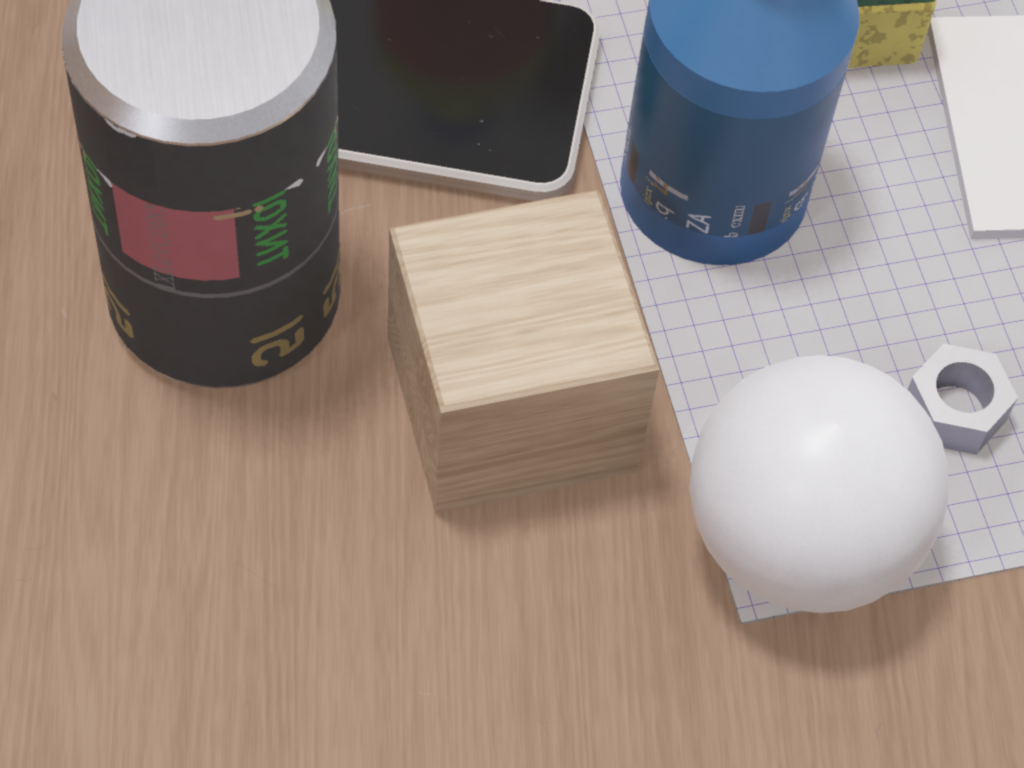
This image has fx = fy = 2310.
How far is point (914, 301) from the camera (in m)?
0.671
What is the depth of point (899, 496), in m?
0.572
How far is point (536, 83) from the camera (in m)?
0.694
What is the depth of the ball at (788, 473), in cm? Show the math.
Physical size ≈ 6.5 cm
Edges: (697, 445), (942, 522)
Apparent size = √((942 - 697)² + (522 - 445)²) = 257 px
Distance from the camera = focal length · physical size / apparent size = 2310 · 6.5 / 257 = 58.4 cm
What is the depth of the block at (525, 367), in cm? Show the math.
Physical size ≈ 7.9 cm
Edges: (493, 209), (551, 489)
Apparent size = √((551 - 493)² + (489 - 209)²) = 286 px
Distance from the camera = focal length · physical size / apparent size = 2310 · 7.9 / 286 = 63.8 cm
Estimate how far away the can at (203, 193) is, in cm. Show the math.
Physical size ≈ 6.4 cm
Edges: (88, 195), (338, 191)
Apparent size = √((338 - 88)² + (195 - 191)²) = 250 px
Distance from the camera = focal length · physical size / apparent size = 2310 · 6.4 / 250 = 59.1 cm
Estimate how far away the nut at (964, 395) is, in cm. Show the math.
Physical size ≈ 2.7 cm
Edges: (927, 361), (999, 428)
Apparent size = √((999 - 927)² + (428 - 361)²) = 98 px
Distance from the camera = focal length · physical size / apparent size = 2310 · 2.7 / 98 = 63.6 cm
